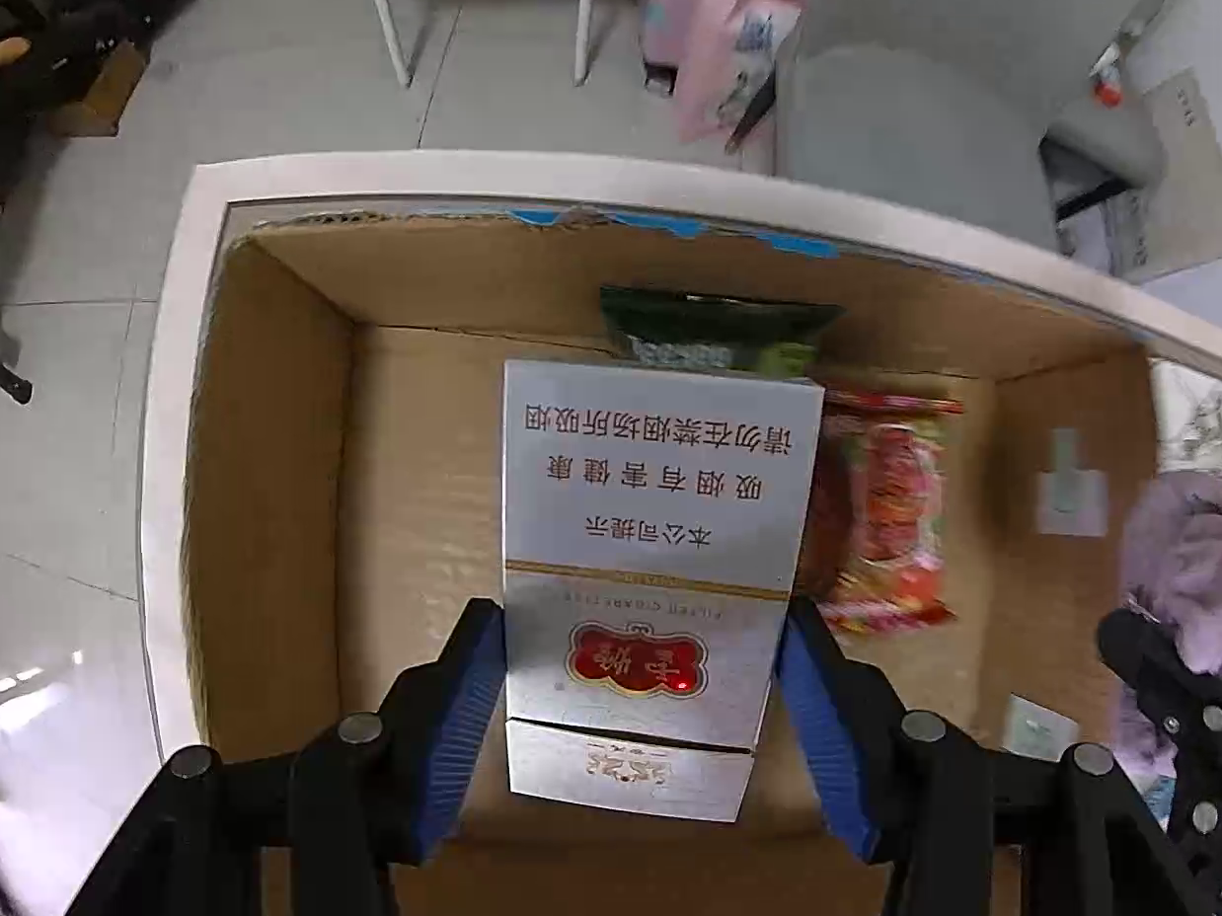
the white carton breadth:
4.8 cm
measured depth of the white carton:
9.3 cm
